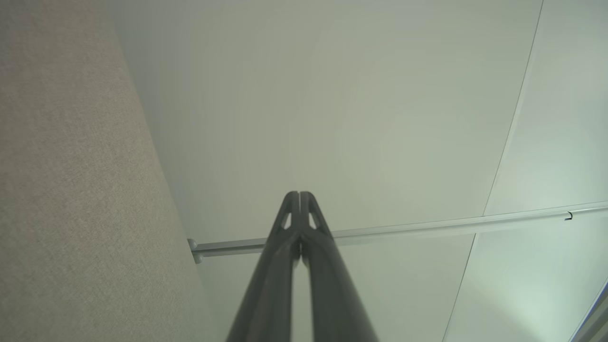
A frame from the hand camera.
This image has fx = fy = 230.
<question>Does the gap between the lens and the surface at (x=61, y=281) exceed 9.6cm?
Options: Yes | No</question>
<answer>Yes</answer>
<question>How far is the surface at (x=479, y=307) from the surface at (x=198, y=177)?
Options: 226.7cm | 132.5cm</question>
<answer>132.5cm</answer>
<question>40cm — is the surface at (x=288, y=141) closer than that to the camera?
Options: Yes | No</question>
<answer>No</answer>
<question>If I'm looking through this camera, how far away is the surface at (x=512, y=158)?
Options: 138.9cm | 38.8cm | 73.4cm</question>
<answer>73.4cm</answer>
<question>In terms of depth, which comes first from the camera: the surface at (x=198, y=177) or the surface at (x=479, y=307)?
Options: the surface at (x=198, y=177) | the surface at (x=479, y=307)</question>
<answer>the surface at (x=198, y=177)</answer>
